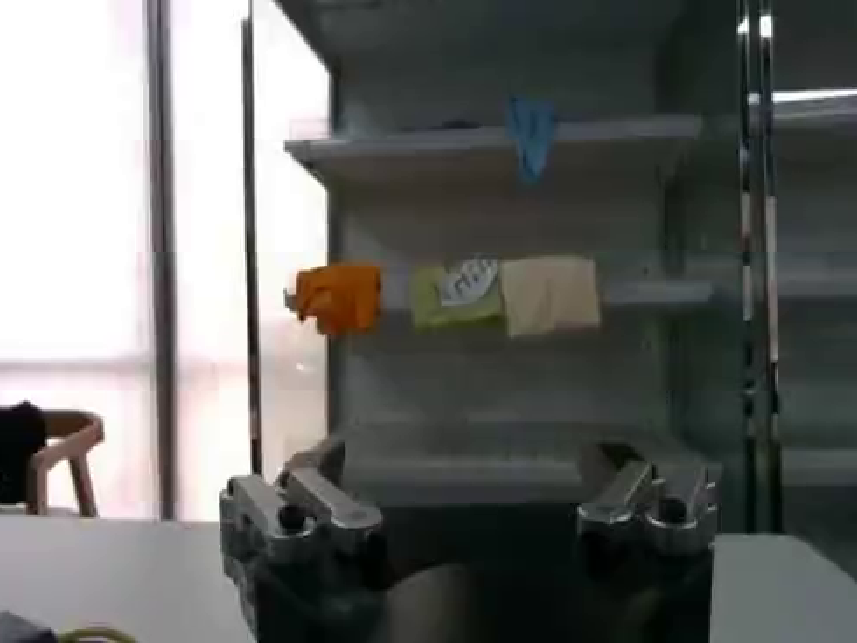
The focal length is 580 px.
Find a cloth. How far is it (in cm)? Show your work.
Location: (550, 283)
Endpoints: (504, 300), (597, 287)
Apparent size = sqrt((597 - 504)**2 + (300 - 287)**2) = 94 px
Physical size ~ 18.9 cm
Depth = focal length * physical size / apparent size = 580 * 18.9 / 94 = 116.6 cm
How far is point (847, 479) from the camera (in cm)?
109.4
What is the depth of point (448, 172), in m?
1.420
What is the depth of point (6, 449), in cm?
176.9
